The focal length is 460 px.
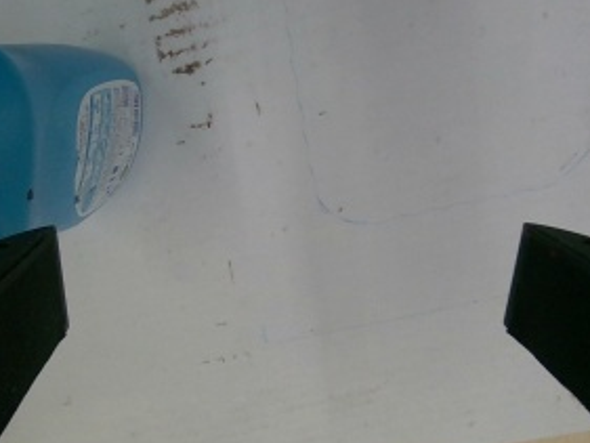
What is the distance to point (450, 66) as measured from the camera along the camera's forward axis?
0.928 ft

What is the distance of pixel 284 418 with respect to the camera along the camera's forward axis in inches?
13.29

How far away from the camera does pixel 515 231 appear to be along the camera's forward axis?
0.317 m

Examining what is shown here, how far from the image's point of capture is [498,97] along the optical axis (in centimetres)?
29.2

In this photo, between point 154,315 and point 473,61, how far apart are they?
259mm

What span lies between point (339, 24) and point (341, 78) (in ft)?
0.101

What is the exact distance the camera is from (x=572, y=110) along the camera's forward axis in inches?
11.76

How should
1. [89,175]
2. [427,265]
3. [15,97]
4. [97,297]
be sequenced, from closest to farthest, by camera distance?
[15,97]
[89,175]
[97,297]
[427,265]

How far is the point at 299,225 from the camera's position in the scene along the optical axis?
299 mm

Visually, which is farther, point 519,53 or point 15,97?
point 519,53

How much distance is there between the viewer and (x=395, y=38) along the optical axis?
0.902 feet

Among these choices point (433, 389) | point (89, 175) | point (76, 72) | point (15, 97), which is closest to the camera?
point (15, 97)

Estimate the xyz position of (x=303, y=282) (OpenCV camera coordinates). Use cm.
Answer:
(0.5, 4.1, 31.0)

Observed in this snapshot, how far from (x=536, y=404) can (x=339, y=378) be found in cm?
14.7

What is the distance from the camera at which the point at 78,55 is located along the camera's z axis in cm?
18.5

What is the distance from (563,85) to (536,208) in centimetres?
7.8

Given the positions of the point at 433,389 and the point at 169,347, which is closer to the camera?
the point at 169,347

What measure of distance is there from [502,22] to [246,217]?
19.1 cm

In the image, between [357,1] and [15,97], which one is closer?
[15,97]

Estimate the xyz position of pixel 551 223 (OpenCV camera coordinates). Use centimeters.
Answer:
(16.6, 0.1, 31.8)

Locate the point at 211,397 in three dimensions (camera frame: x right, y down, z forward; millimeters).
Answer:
(-61, 127, 326)

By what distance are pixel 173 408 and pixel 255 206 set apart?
162 millimetres

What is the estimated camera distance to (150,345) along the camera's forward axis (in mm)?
310
